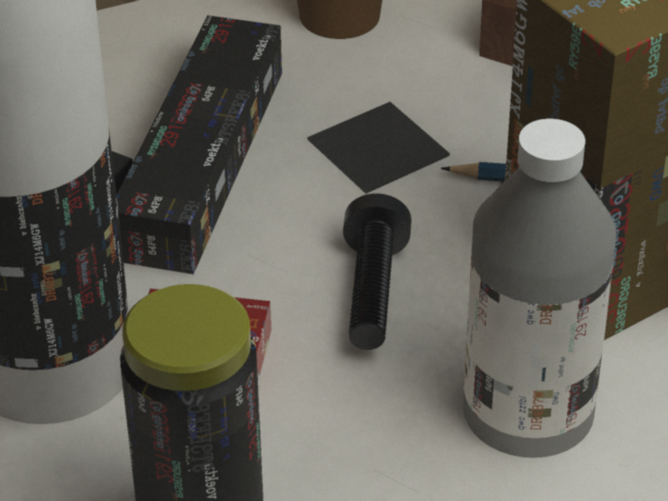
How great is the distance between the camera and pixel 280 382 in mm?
1037

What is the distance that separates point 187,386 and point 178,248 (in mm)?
236

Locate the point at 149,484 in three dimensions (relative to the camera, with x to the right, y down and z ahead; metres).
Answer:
(-0.085, 0.109, 0.912)

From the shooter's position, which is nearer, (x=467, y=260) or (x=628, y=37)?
(x=628, y=37)

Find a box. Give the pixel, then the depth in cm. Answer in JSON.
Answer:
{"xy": [198, 144], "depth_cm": 112.4}

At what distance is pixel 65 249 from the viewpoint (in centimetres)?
94.3

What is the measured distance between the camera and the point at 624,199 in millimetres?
992

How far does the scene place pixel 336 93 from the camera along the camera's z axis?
1.22 meters

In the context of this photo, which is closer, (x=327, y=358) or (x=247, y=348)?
(x=247, y=348)

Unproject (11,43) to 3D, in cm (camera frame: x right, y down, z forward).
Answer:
(-14.1, -9.0, 86.0)

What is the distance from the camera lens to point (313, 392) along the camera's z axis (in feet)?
3.39

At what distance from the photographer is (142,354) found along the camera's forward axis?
86.1cm

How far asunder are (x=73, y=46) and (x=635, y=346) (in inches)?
14.14

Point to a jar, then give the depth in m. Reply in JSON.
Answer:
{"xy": [191, 397], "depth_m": 0.866}

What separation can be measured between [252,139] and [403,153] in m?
0.09

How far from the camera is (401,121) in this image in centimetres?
119.7

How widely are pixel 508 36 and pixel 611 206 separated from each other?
266mm

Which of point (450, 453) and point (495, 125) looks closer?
point (450, 453)

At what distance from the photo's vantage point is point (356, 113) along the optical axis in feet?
3.96
